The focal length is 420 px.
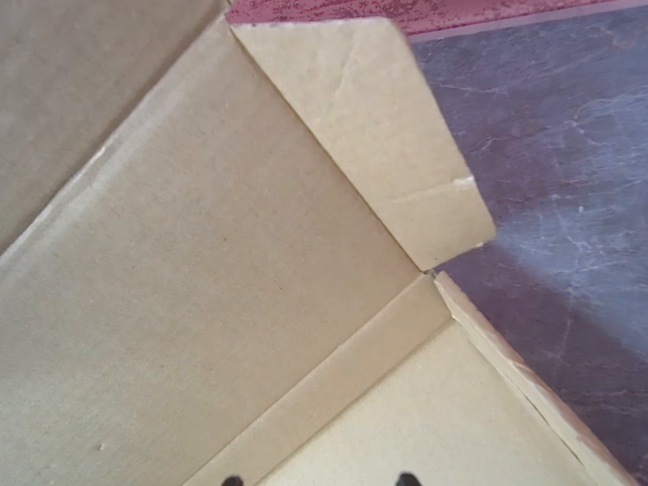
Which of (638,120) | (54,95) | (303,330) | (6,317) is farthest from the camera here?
(638,120)

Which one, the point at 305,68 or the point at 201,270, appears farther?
the point at 201,270

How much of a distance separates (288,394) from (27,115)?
181 mm

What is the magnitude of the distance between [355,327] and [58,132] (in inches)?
6.39

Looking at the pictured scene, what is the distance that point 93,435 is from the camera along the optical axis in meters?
0.197

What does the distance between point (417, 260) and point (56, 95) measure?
0.532 ft

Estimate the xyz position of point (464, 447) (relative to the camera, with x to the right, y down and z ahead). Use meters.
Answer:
(0.076, 0.106, 0.227)

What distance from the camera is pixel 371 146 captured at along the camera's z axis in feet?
0.507

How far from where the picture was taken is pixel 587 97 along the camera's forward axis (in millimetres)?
292

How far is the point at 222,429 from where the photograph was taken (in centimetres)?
23.5

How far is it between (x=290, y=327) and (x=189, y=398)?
0.207 feet

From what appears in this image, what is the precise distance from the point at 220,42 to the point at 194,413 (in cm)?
17.3

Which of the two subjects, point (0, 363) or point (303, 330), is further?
point (303, 330)

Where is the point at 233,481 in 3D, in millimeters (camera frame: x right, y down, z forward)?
(-20, 49, 88)

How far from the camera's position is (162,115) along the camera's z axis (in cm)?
13.3

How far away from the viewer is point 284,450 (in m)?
0.274

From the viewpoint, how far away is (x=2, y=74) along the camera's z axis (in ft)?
0.366

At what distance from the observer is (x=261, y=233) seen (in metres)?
0.172

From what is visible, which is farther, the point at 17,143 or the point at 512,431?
the point at 512,431

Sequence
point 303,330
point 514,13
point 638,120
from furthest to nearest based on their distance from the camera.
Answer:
point 514,13, point 638,120, point 303,330

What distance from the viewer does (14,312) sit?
15.0 cm

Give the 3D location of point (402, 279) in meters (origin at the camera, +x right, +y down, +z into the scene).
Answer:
(0.041, 0.019, 0.224)

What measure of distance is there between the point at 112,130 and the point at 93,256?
0.153 feet
